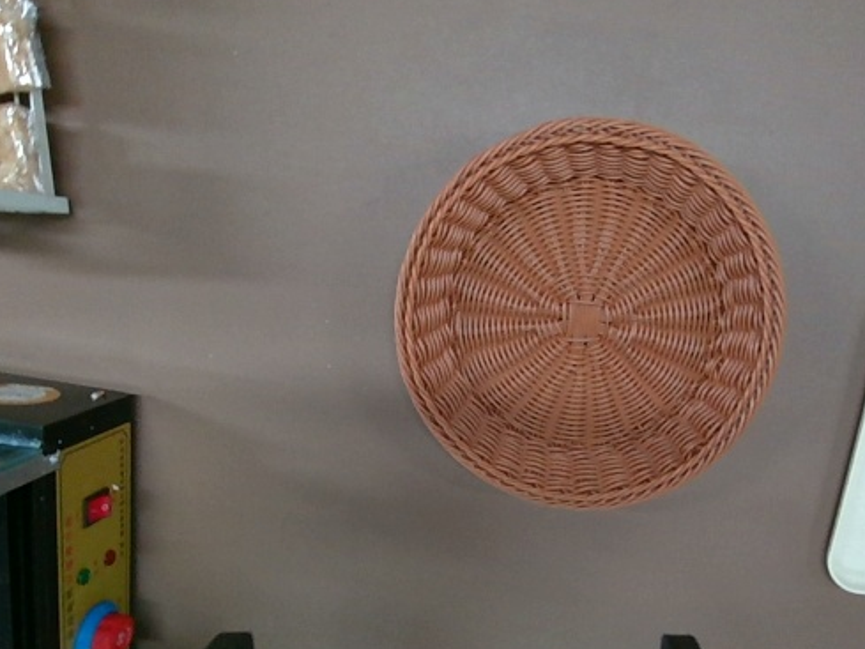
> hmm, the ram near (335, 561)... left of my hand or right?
I can't spot any ram.
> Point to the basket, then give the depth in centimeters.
(589, 308), 55.3 cm
